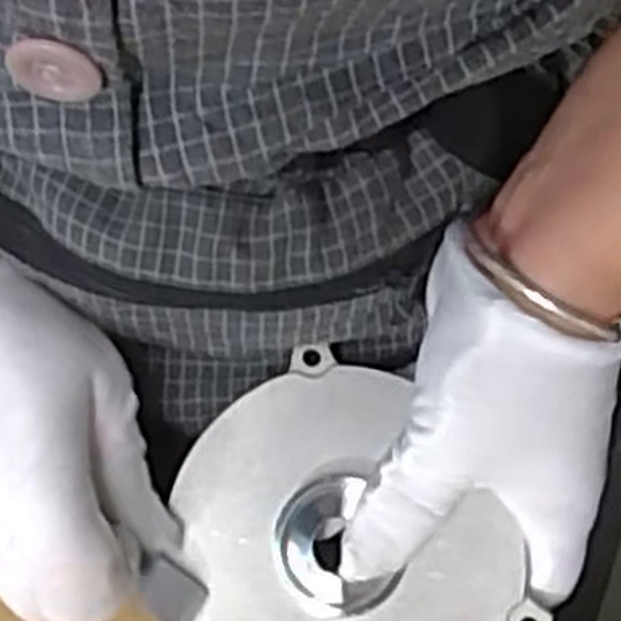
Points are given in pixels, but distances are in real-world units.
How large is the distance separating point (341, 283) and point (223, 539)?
95 millimetres

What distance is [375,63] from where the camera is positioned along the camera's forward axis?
0.827ft

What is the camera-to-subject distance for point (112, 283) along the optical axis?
319 millimetres

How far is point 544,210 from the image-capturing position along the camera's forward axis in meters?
0.314

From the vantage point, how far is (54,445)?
317mm

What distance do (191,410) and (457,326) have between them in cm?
11.2

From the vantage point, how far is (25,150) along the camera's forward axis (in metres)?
0.247

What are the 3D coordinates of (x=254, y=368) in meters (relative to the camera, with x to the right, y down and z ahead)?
(-0.020, 0.020, 0.388)

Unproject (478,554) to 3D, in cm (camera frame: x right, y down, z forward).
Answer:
(5.1, 7.4, 35.2)

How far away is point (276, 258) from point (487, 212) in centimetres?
6.8

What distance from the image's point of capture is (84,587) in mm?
311

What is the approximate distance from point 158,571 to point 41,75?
18.5 centimetres

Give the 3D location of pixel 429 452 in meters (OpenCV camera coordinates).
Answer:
(0.034, 0.040, 0.319)

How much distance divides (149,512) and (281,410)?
0.054 meters

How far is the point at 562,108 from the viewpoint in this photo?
32.7 cm

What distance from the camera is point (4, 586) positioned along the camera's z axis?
12.66 inches

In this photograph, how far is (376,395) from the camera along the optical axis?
0.364 metres
